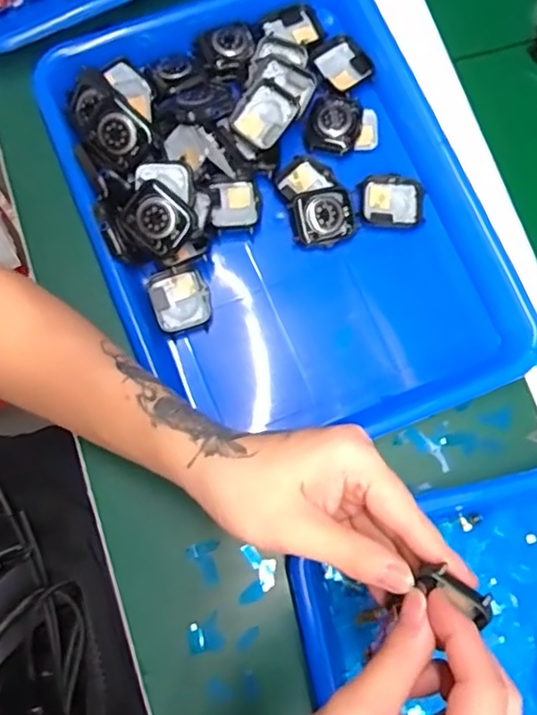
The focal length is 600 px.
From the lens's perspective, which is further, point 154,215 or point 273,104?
point 273,104

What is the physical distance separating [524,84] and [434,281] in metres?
0.20

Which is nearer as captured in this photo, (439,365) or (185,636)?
(185,636)

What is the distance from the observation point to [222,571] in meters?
0.38

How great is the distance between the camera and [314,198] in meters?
0.41

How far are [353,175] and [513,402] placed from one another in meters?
0.19

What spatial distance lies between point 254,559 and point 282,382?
4.57 inches

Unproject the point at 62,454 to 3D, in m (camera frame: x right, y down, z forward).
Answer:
(-0.180, 0.085, 0.526)

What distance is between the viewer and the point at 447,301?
41.7 cm

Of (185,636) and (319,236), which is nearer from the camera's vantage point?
(185,636)

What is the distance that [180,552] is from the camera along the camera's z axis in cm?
38.1

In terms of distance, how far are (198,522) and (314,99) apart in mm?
303

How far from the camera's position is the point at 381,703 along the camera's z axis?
24.8 cm

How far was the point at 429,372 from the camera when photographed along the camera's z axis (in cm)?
40.9

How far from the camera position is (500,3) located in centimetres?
89.7

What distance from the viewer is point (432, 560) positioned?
270 millimetres

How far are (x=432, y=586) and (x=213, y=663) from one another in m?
0.17

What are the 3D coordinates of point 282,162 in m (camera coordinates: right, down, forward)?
(0.010, -0.137, 0.429)

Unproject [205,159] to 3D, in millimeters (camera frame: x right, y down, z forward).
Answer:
(-42, -130, 400)

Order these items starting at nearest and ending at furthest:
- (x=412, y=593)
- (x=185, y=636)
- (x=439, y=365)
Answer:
(x=412, y=593)
(x=185, y=636)
(x=439, y=365)

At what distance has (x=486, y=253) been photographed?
0.41 m

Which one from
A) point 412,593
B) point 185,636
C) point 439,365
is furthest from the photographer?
point 439,365

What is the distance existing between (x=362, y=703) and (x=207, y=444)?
13.3 centimetres
